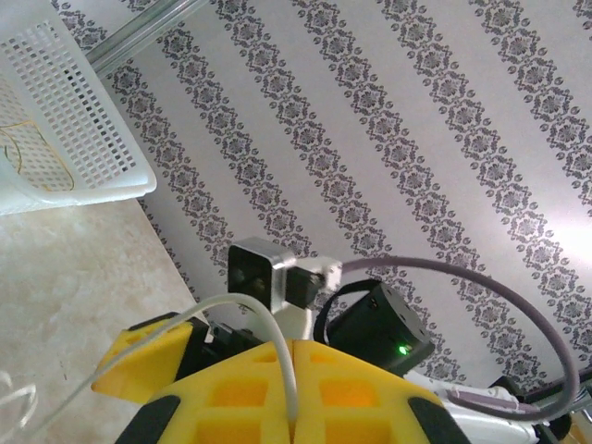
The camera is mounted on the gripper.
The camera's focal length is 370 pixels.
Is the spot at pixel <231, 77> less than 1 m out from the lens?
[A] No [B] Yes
B

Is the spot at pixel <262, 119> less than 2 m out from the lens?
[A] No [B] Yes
B

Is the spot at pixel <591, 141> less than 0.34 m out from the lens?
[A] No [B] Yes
A

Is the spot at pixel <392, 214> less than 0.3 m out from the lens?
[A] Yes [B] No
B

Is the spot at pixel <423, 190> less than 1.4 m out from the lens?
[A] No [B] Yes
B

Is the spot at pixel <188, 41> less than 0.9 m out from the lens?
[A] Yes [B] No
A

